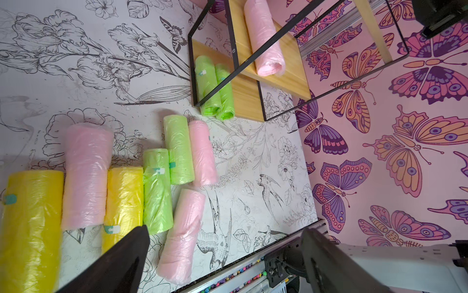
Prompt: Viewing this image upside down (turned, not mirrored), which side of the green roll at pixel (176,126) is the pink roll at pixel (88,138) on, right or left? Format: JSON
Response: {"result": "right"}

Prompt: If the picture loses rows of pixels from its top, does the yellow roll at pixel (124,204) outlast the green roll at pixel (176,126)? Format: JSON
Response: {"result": "yes"}

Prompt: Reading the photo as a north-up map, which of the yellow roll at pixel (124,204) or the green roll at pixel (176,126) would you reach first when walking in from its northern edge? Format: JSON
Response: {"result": "the green roll"}

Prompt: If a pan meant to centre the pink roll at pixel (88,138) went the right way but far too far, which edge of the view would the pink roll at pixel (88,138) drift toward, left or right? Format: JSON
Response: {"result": "right"}

